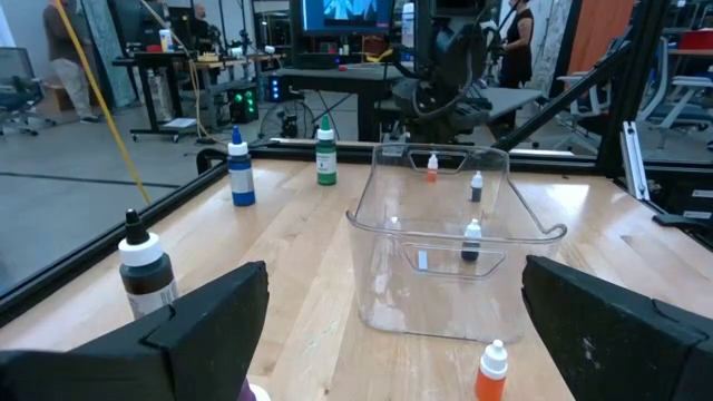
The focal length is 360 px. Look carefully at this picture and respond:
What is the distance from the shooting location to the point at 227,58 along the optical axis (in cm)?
369.1

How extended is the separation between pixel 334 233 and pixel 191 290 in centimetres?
18.1

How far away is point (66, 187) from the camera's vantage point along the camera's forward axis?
105.51 inches

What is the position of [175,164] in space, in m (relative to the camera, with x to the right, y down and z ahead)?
(-1.594, -0.344, 3.106)

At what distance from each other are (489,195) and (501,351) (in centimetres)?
26.0

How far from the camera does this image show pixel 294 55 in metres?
1.192

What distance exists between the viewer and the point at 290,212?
1.722 feet

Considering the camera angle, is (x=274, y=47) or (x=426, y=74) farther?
(x=274, y=47)

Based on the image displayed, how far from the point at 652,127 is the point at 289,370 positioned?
150.40 inches

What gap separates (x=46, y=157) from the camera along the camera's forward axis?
3.334 m

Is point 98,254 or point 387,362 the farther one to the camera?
point 98,254

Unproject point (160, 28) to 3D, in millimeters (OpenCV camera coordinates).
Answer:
(-1991, -1761, 3579)

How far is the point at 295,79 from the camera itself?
119.2 cm

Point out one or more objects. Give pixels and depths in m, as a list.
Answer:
- container (457,245): 0.248 m

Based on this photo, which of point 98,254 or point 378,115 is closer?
point 98,254

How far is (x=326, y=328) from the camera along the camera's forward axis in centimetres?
31.5

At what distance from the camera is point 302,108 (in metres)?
3.392

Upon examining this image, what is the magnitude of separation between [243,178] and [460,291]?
371 millimetres
